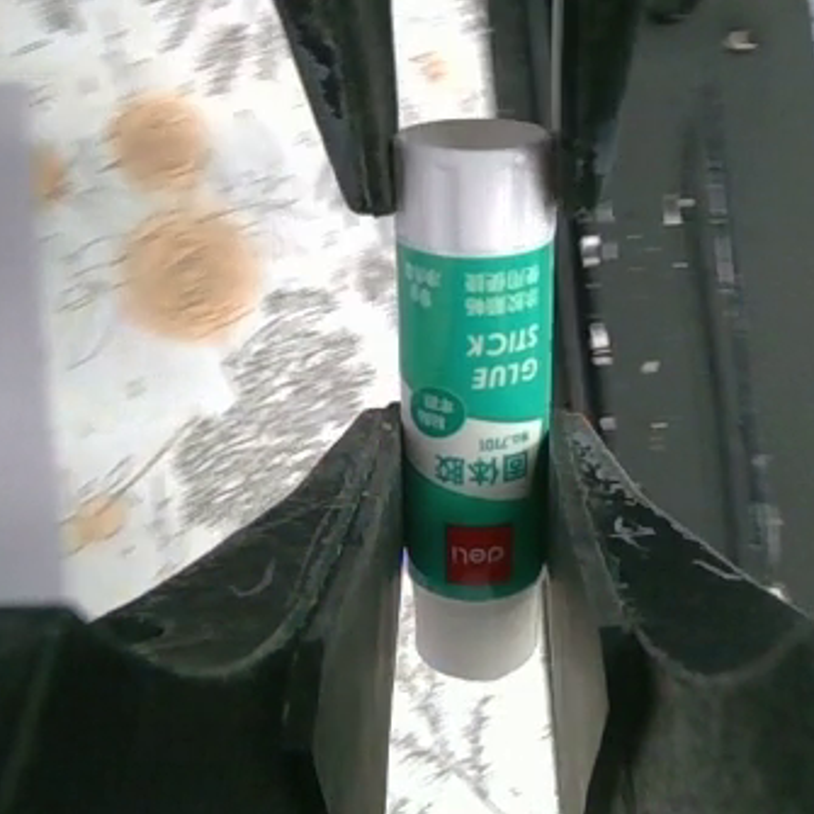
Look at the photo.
gripper aperture needed for the glue stick?
=> 0.7 inches, roughly.
What's the distance to the glue stick from the camera position?
=> 4.6 inches or so.
